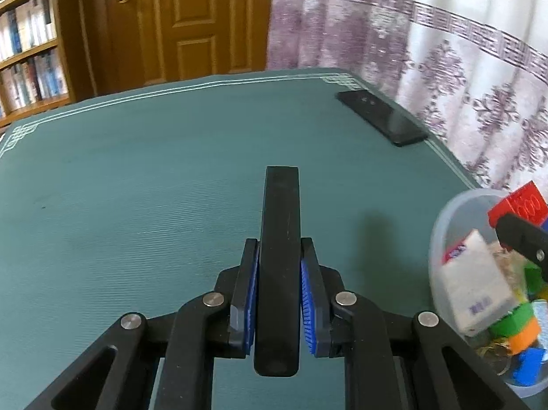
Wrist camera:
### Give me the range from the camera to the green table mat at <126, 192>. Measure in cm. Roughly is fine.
26 cm

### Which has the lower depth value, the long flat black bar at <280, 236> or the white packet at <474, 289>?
the long flat black bar

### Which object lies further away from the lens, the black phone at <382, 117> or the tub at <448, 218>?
the black phone

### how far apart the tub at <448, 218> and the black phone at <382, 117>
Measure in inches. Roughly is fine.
9 in

